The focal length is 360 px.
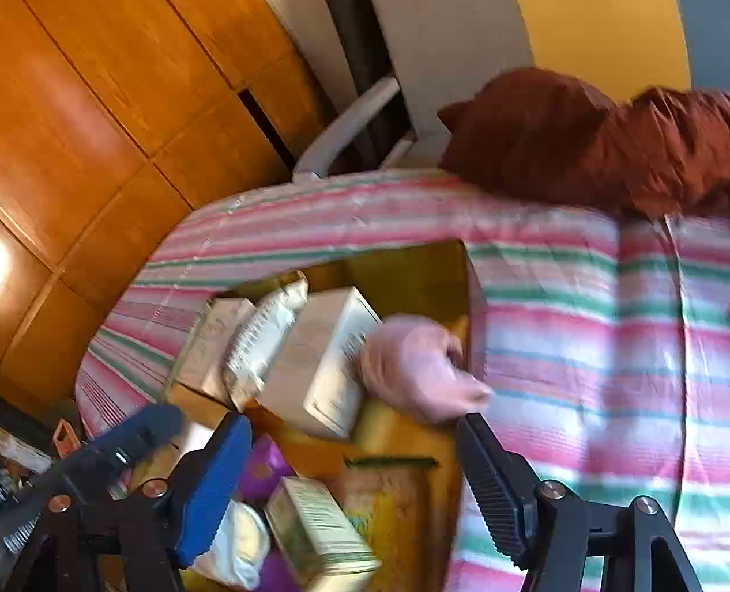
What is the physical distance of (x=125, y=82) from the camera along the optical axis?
0.674 metres

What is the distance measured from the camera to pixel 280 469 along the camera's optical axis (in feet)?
0.661

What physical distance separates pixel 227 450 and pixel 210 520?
0.075ft

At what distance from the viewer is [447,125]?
0.562 meters

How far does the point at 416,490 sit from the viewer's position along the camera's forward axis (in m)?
0.174

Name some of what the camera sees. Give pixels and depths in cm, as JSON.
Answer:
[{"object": "pink sock", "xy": [421, 365], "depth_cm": 17.9}]

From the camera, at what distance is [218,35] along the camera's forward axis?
0.858 meters

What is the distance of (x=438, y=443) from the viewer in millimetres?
211

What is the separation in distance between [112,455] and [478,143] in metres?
0.386

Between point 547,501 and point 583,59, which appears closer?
point 547,501

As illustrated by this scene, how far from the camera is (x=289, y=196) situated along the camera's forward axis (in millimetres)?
554

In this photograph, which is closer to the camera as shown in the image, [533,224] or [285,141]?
[533,224]

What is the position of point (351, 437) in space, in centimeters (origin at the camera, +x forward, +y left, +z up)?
(23.3, 0.9, -9.8)

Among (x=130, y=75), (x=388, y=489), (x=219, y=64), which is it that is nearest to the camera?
(x=388, y=489)

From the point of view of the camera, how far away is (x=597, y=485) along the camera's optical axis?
152 millimetres

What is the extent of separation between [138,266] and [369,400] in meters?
0.846

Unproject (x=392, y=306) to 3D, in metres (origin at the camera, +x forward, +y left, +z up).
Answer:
(0.300, -0.024, -0.008)

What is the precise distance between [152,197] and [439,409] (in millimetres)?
958
